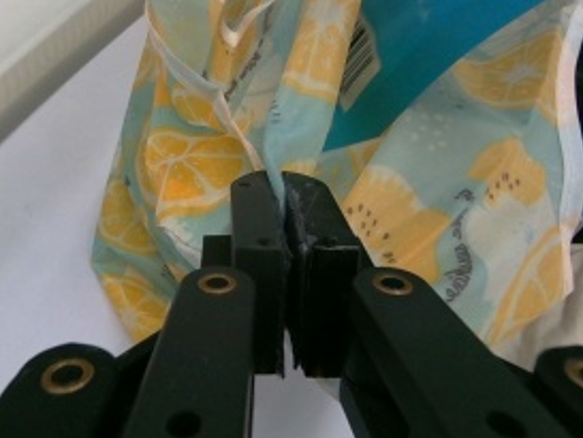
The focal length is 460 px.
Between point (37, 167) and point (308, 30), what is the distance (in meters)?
0.19

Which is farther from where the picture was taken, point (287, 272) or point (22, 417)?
point (287, 272)

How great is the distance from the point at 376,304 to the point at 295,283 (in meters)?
0.02

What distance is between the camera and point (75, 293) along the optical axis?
0.723 ft

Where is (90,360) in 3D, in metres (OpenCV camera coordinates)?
(-0.026, 0.019, 0.058)

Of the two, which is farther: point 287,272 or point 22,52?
point 22,52

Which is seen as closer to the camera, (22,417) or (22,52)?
(22,417)

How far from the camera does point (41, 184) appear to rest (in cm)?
23.0

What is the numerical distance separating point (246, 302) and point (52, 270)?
18.8 centimetres

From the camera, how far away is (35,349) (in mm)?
203

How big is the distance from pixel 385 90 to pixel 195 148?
0.07 metres

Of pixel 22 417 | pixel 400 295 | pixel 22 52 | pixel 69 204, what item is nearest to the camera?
pixel 22 417

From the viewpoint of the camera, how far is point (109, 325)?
0.22m

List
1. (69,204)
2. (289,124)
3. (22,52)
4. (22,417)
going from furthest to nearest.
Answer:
(69,204) > (22,52) > (289,124) > (22,417)

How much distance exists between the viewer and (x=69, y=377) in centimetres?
5.8

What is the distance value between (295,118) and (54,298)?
6.66 inches

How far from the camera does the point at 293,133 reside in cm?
11.2

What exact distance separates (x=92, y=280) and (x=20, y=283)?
3.4cm

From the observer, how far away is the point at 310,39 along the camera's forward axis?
10.7cm

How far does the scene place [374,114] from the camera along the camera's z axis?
0.12 m

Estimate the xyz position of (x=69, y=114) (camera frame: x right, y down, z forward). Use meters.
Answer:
(-0.129, -0.061, 0.252)

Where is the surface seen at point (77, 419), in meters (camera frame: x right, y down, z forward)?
(-0.024, 0.023, 0.050)

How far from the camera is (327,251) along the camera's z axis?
8.0cm
